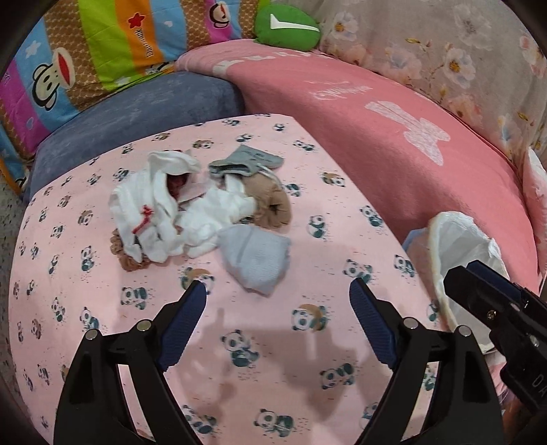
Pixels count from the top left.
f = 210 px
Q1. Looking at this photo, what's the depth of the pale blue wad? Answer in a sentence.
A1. The camera sees the pale blue wad at a depth of 17.2 centimetres.

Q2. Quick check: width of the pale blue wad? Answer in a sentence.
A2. The real width of the pale blue wad is roughly 6.6 centimetres.

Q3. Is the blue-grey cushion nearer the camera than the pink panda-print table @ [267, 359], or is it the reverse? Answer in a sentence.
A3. Checking the blue-grey cushion against the pink panda-print table, the one with less depth is the pink panda-print table.

